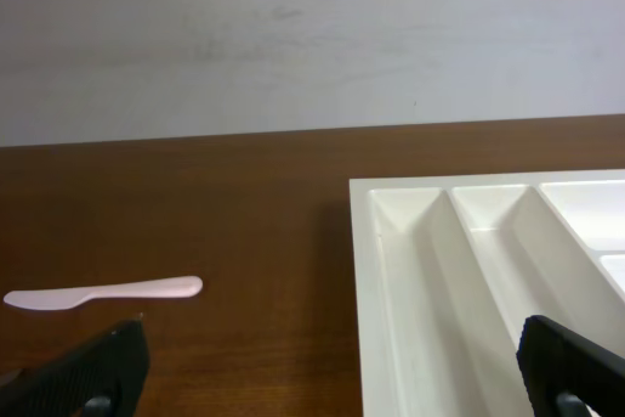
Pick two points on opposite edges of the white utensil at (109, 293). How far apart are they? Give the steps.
Physical size: about 16.9 cm
Endpoints: (8, 302), (201, 286)
Size in the image = sqrt((201 - 8)^2 + (302 - 286)^2) = 194 px
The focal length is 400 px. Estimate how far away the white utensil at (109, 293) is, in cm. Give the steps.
Depth = focal length * physical size / size in the image = 400 * 16.9 / 194 = 34.8 cm
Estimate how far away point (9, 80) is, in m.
0.560
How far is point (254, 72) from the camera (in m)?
0.571
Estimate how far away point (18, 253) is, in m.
0.394
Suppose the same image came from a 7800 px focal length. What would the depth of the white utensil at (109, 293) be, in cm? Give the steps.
Depth = focal length * physical size / size in the image = 7800 * 16.9 / 194 = 679.5 cm
